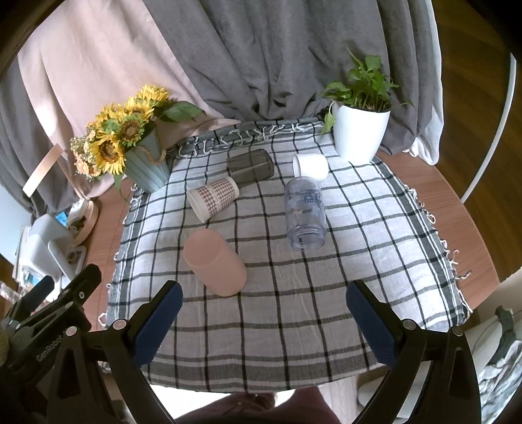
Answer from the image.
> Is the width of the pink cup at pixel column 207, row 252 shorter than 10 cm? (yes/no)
yes
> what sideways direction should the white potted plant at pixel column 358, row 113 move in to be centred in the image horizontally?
left
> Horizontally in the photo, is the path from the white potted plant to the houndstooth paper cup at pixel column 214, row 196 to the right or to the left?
left
